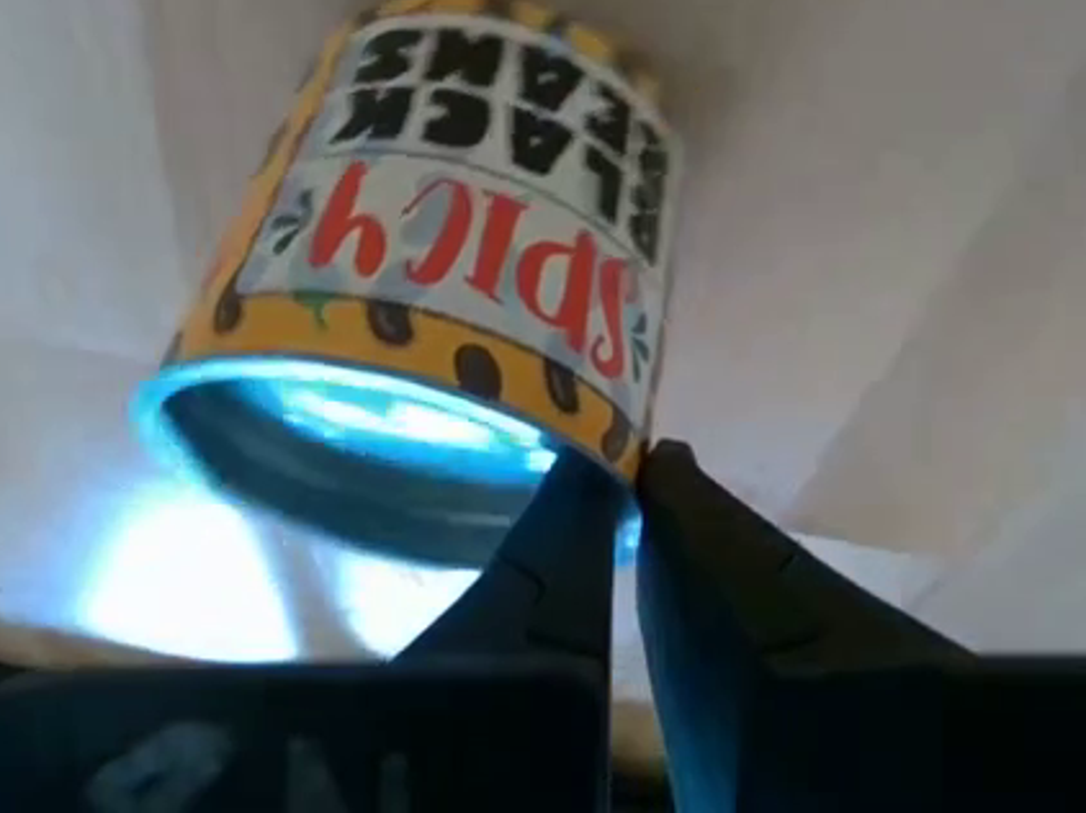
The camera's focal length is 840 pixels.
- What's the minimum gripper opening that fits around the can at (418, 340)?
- 2.2 in.
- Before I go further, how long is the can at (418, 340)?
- 3.3 in.
